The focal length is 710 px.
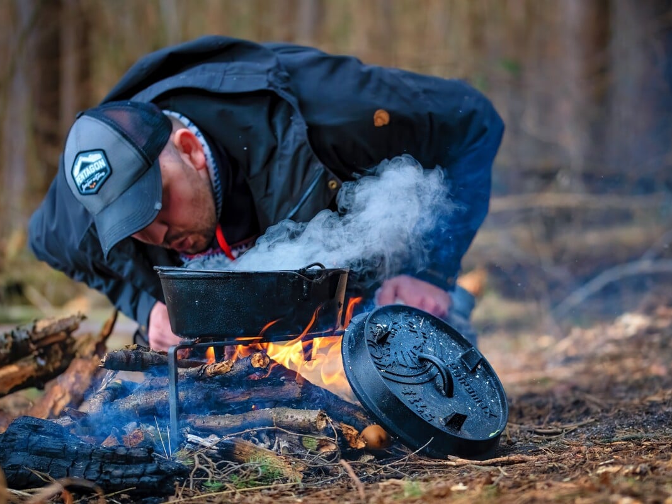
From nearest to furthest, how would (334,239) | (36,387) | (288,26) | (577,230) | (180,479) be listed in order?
(180,479) < (334,239) < (36,387) < (577,230) < (288,26)

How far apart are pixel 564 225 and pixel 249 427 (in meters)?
6.48

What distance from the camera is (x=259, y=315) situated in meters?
2.80

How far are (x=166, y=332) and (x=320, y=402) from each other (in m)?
1.17

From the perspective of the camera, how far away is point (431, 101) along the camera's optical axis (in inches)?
165

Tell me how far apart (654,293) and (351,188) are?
4.74m

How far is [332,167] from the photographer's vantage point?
12.8ft

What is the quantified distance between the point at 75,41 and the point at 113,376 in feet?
23.3

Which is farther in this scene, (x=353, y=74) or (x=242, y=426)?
(x=353, y=74)

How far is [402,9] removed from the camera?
14.6 m

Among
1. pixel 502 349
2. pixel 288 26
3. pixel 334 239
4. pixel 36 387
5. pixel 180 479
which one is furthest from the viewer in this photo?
pixel 288 26

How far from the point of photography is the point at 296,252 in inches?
137

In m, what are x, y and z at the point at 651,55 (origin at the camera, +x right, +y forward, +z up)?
(4.19, 9.51, 2.61)

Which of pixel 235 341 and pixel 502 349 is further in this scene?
pixel 502 349

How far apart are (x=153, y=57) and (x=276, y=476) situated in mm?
2422

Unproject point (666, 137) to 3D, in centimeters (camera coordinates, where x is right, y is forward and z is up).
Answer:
(432, 935, 150)

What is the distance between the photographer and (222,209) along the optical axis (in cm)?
377

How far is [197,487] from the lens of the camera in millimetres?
2557

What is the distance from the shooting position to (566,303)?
7.68m

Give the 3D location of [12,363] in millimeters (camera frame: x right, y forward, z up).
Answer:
(-1907, 4182, -660)

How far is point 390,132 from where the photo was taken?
3978 millimetres

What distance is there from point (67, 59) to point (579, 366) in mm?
7277

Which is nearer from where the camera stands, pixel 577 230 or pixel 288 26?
pixel 577 230
